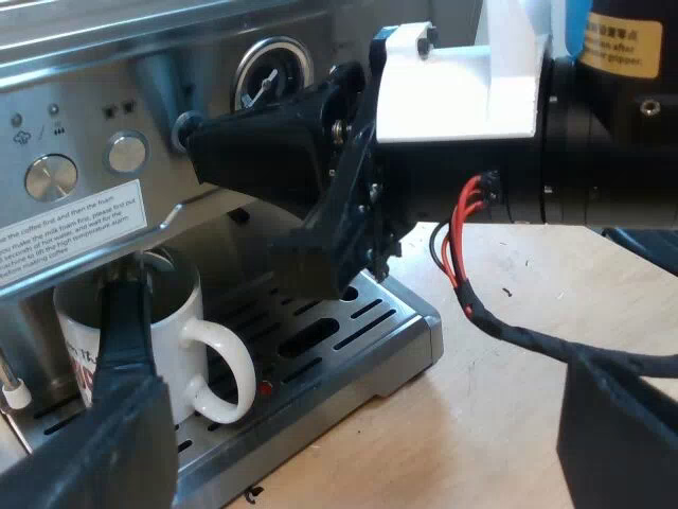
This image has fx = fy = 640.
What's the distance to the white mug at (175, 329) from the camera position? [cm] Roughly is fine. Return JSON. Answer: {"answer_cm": 36}
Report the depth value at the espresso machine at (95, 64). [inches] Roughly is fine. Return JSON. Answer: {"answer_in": 9}
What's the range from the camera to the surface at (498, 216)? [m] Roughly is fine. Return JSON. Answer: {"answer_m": 0.22}
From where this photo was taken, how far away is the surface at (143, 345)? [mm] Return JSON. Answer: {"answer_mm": 279}
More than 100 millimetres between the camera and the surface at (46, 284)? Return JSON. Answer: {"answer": true}
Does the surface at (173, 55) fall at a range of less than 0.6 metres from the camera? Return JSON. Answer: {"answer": true}
